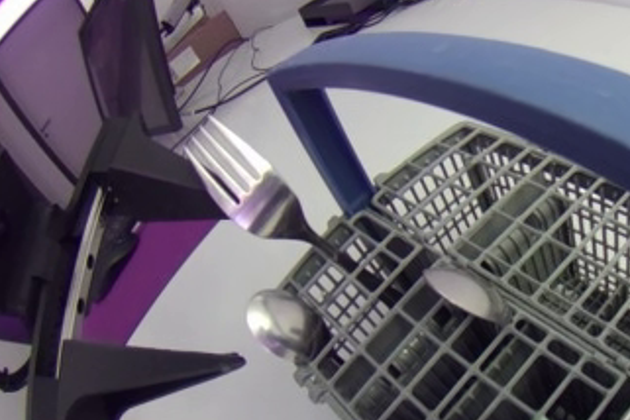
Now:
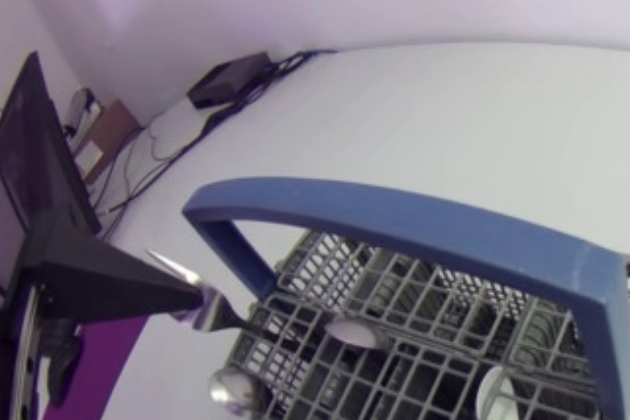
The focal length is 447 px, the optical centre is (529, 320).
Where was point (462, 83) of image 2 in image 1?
[606, 42]
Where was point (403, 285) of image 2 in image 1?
[540, 242]
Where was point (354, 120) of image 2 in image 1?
hidden
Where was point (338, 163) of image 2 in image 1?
hidden
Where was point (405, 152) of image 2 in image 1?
hidden
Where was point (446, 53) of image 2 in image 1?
[590, 11]
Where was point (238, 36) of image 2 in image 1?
out of view
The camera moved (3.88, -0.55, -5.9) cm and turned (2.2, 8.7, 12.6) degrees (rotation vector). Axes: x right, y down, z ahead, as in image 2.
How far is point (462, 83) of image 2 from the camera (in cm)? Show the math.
In image 1: (606, 42)
Lens distortion: too large to triangulate
Estimated depth: about 54.3 cm
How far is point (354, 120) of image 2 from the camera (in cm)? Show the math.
In image 1: hidden, so can't triangulate
Estimated depth: about 54.4 cm
